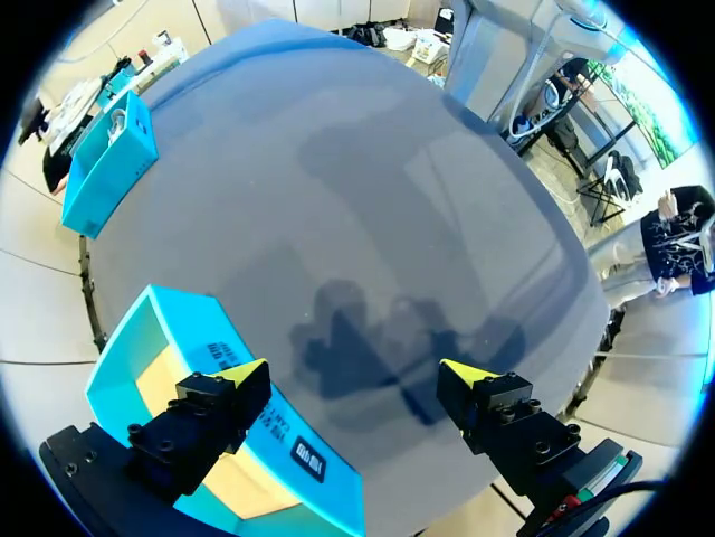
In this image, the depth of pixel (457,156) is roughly 37 centimetres.
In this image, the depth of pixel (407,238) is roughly 34 centimetres.
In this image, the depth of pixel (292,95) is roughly 40 centimetres.
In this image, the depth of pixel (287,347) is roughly 31 centimetres.
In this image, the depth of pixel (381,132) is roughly 38 centimetres.
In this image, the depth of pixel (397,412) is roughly 30 centimetres.
